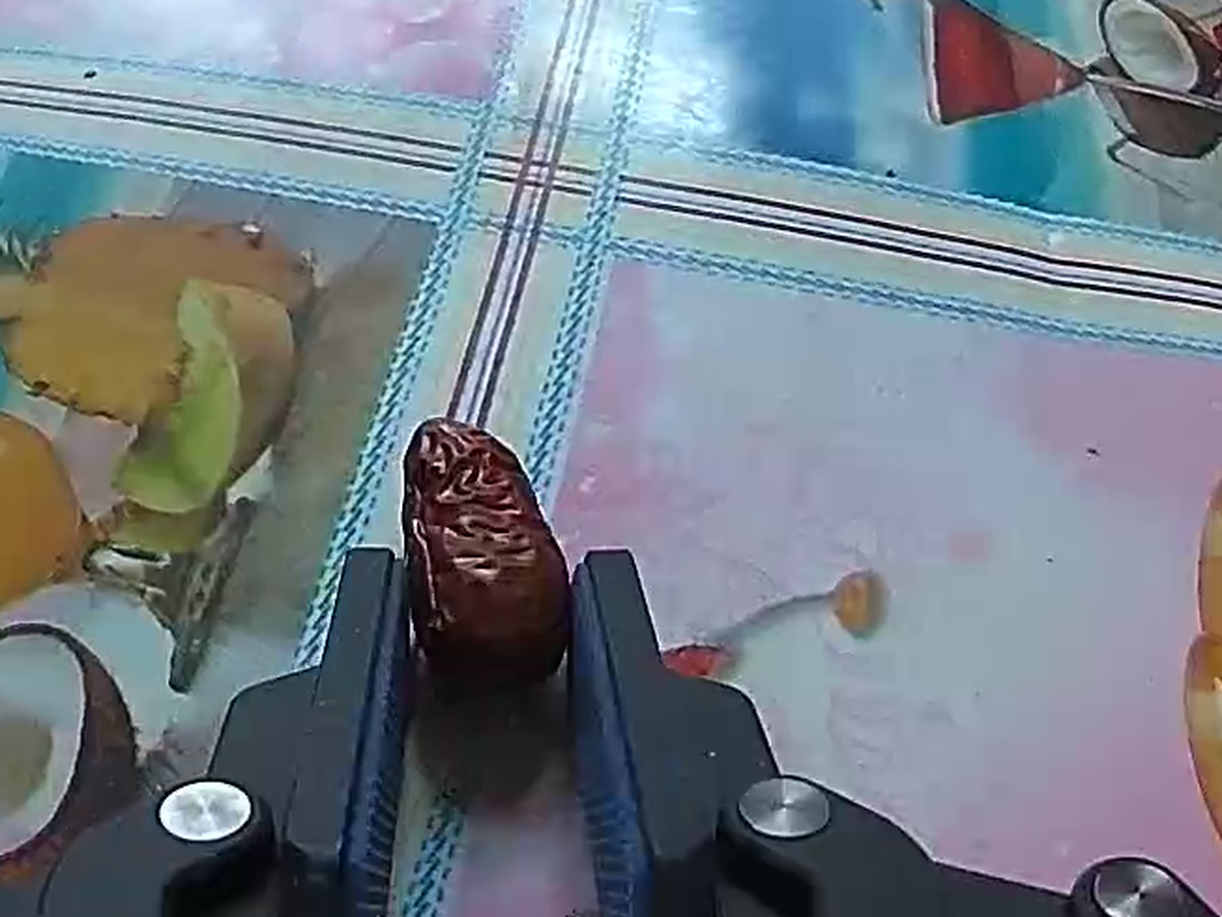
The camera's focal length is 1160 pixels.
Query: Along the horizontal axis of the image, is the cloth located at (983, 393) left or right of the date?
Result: right
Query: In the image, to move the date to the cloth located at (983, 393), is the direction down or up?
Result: up
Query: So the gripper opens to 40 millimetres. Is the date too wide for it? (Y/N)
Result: N
